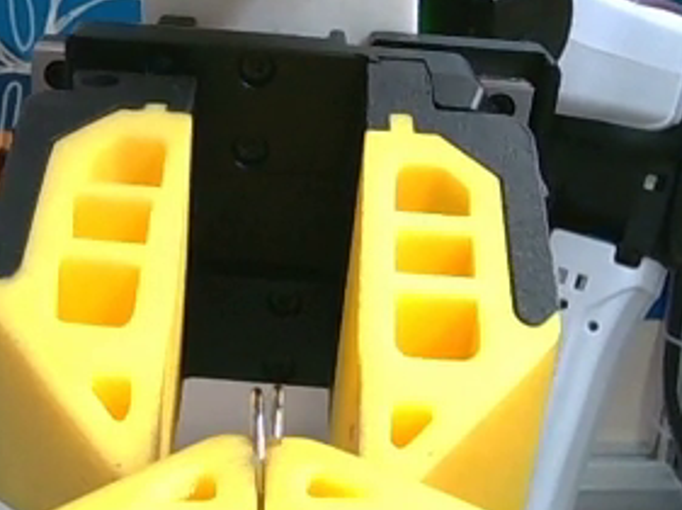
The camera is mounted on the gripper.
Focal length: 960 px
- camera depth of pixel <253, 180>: 166 mm
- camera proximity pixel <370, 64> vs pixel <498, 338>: pixel <498, 338>
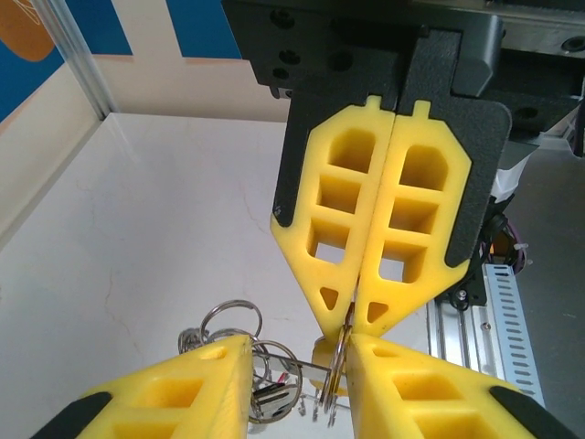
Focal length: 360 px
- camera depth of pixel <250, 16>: 93 mm
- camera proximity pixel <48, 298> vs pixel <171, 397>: pixel <171, 397>
